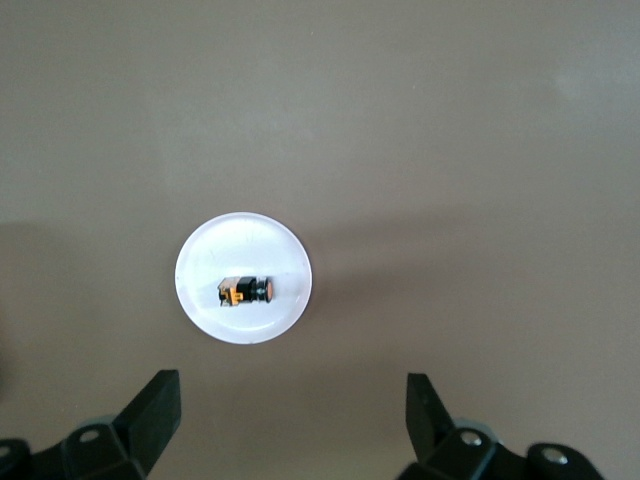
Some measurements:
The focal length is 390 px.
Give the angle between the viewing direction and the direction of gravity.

10°

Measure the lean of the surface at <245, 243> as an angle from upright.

88°

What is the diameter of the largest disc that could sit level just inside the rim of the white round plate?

6.9 inches

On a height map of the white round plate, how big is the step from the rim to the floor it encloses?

0.6 inches

